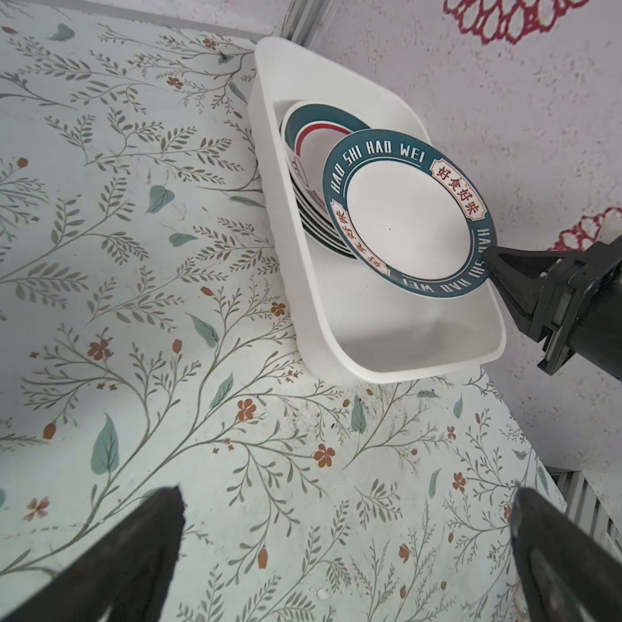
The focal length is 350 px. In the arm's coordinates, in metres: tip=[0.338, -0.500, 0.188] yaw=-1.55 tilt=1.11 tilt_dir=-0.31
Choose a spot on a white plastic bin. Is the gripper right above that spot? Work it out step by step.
White plastic bin: pixel (307, 301)
Where the gripper would land: (198, 520)
Error right in the picture: about 0.038 m
Error up in the picture: about 0.139 m
Picture right, in the arm's axes = (cos(yaw), sin(yaw)) = (cos(-1.55), sin(-1.55)) = (0.021, -1.000)
Picture up, in the arm's axes = (-sin(yaw), cos(yaw)) = (1.000, 0.021)
Move = error right * picture right + error up * picture up = 0.038 * (0.021, -1.000) + 0.139 * (1.000, 0.021) = (0.140, -0.035) m
Target = tip + move = (0.338, -0.500) + (0.140, -0.035) = (0.478, -0.535) m
Length of the move = sqrt(0.140^2 + (-0.035)^2) = 0.144 m
Lined up (within 0.02 m)? 0.144 >= 0.02, so no
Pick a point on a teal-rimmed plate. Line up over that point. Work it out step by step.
Teal-rimmed plate: pixel (407, 216)
Where the gripper would land: (198, 520)
Error right in the picture: about 0.124 m
Error up in the picture: about 0.242 m
Picture right, in the arm's axes = (cos(yaw), sin(yaw)) = (cos(-1.55), sin(-1.55)) = (0.021, -1.000)
Picture up, in the arm's axes = (-sin(yaw), cos(yaw)) = (1.000, 0.021)
Move = error right * picture right + error up * picture up = 0.124 * (0.021, -1.000) + 0.242 * (1.000, 0.021) = (0.245, -0.119) m
Target = tip + move = (0.338, -0.500) + (0.245, -0.119) = (0.583, -0.619) m
Length of the move = sqrt(0.245^2 + (-0.119)^2) = 0.272 m
Lined up before moving (within 0.02 m)? 0.272 >= 0.02, so no
